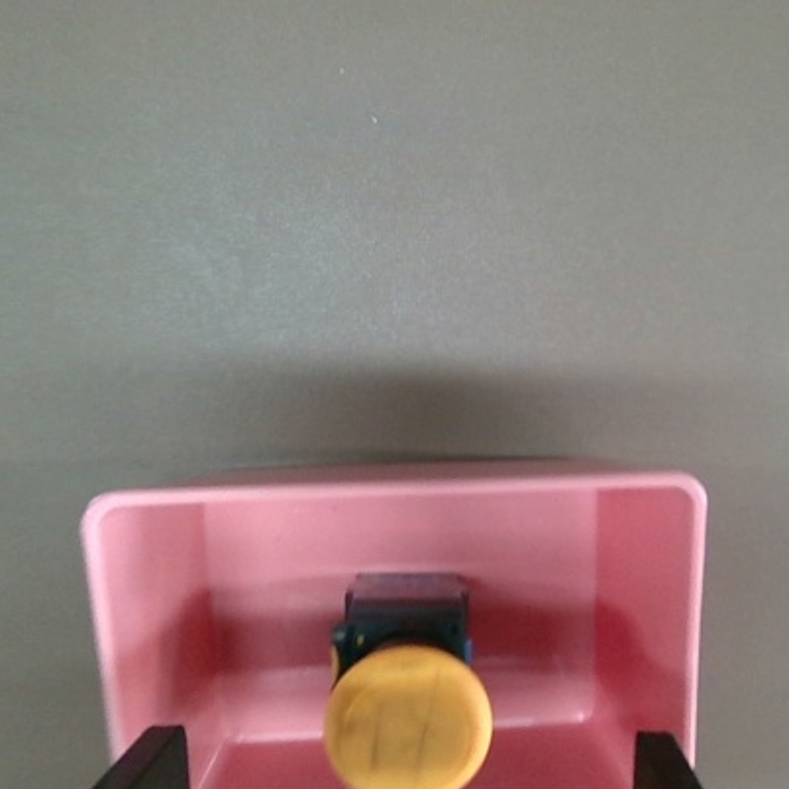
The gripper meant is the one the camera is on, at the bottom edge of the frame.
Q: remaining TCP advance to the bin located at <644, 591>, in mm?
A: Roughly 56 millimeters.
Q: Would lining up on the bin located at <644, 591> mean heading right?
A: yes
